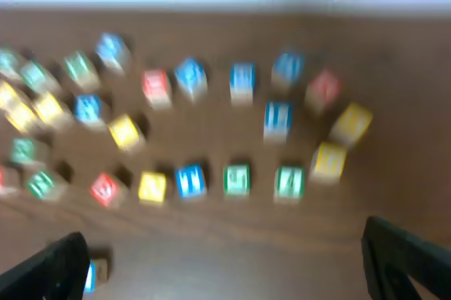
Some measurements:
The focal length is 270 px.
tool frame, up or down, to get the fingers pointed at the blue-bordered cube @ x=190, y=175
down
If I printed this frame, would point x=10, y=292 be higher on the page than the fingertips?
no
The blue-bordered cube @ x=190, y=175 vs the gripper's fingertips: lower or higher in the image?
higher
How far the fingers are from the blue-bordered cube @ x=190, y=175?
9.3 inches
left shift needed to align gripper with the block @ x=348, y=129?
no
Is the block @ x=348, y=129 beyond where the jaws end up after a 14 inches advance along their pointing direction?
no
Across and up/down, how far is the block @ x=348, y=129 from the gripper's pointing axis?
6.2 inches to the right, 1.7 inches down
